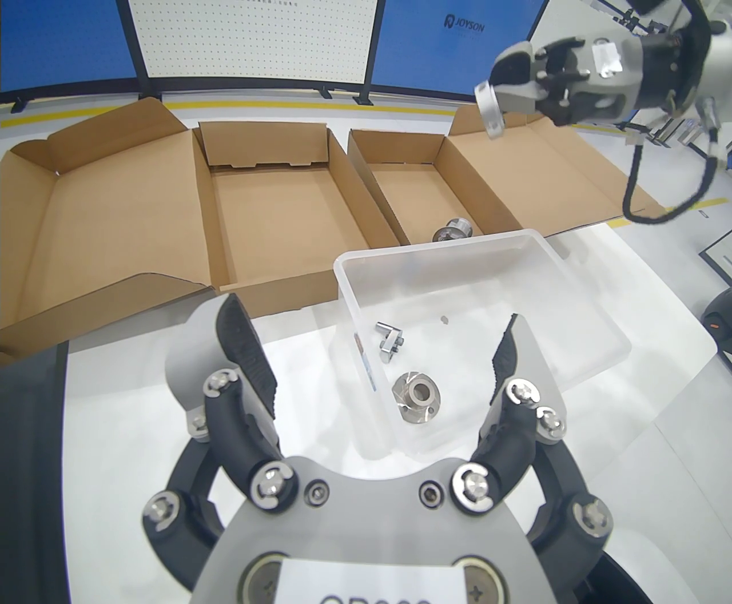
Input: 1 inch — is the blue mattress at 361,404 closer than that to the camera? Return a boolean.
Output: I don't see a blue mattress.
Input: So how far away from us is the white label at 370,584 in this picture? No need to be exact.
Output: 2 inches
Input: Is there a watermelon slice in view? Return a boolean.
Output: False
